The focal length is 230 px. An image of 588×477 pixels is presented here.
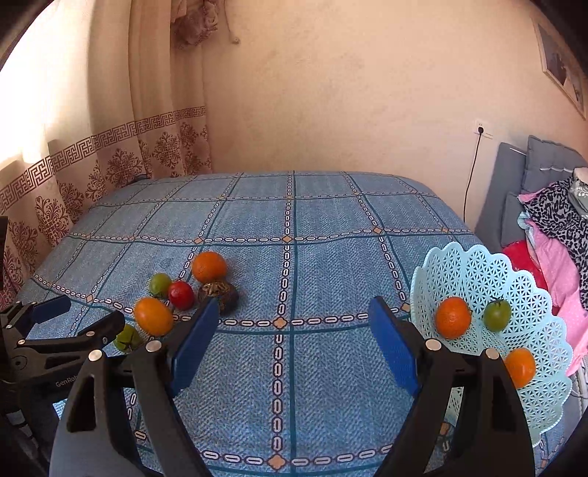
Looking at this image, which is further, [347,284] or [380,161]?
[380,161]

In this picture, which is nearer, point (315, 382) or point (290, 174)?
point (315, 382)

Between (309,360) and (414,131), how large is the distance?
1.189m

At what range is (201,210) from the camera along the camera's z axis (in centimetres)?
37.2

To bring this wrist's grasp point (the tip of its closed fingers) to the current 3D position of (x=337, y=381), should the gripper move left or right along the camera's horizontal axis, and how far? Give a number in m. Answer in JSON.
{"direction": "right", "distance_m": 0.036}

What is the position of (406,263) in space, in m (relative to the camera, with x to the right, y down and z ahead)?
(0.142, 0.028, 0.253)

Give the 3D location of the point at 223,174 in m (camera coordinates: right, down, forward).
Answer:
(-0.172, -0.167, 0.537)

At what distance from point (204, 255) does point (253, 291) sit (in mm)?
67

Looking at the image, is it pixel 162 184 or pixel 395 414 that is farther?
pixel 162 184

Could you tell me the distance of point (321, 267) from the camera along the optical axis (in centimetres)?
25.7

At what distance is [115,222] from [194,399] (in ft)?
1.217

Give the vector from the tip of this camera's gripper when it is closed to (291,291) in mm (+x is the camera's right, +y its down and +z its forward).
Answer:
(-1, 17, 103)

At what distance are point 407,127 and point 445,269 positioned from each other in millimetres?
1052

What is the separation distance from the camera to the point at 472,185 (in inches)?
40.87

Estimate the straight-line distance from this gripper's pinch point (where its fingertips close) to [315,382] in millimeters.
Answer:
82

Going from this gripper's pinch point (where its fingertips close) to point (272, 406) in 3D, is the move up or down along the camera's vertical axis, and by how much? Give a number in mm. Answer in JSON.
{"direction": "down", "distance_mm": 90}

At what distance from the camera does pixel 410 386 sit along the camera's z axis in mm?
61

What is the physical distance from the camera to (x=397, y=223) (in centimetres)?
31.7

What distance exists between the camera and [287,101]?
93.1 cm

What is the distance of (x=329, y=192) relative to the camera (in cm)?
42.2

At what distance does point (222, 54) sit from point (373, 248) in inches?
44.82

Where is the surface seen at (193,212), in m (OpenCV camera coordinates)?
(-0.169, -0.049, 0.364)

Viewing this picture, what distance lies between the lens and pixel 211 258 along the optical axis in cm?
23.3

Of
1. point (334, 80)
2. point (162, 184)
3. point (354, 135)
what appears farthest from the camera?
point (354, 135)

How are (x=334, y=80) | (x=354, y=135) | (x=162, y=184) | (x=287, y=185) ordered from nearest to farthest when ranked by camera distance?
(x=287, y=185) → (x=162, y=184) → (x=334, y=80) → (x=354, y=135)

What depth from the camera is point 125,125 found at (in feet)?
1.543

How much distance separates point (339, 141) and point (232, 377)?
1095 mm
